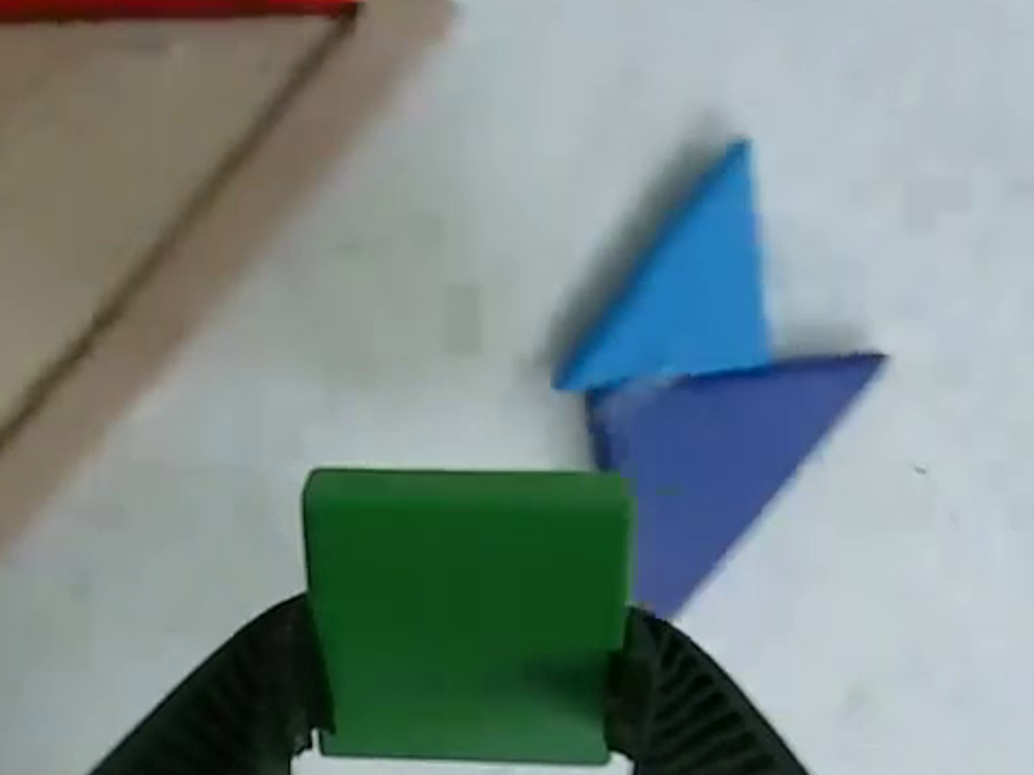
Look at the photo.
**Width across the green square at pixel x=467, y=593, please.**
1.5 inches.

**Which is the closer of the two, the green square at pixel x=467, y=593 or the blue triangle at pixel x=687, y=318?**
The green square.

